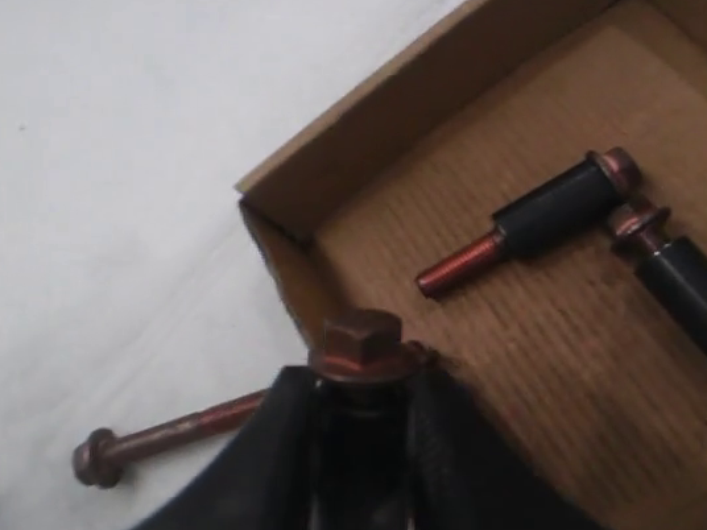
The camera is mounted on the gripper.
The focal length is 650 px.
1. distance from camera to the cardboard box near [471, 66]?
approx. 8.4 in
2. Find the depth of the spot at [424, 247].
approx. 8.8 in
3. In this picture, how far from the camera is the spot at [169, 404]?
approx. 9.5 in
